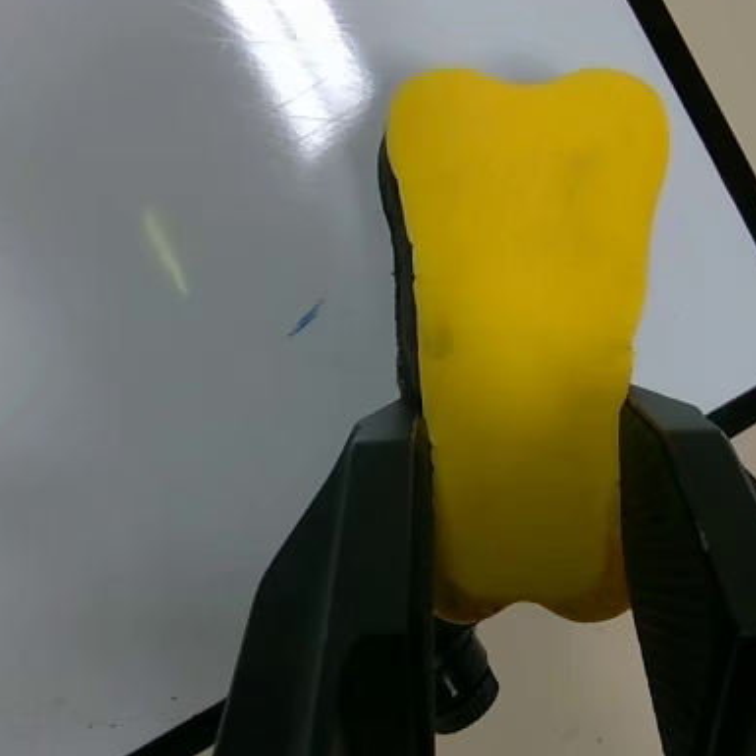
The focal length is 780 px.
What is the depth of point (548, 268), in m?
0.09
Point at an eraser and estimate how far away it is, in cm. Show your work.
Pixel: (525, 330)
Endpoints: (528, 83), (528, 601)
Size in the image = 601 - 83 = 518 px
True size: about 6.4 cm
Distance from the camera = focal length * true size / size in the image = 780 * 6.4 / 518 = 9.6 cm
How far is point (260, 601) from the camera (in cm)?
6.7
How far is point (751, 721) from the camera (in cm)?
6.6
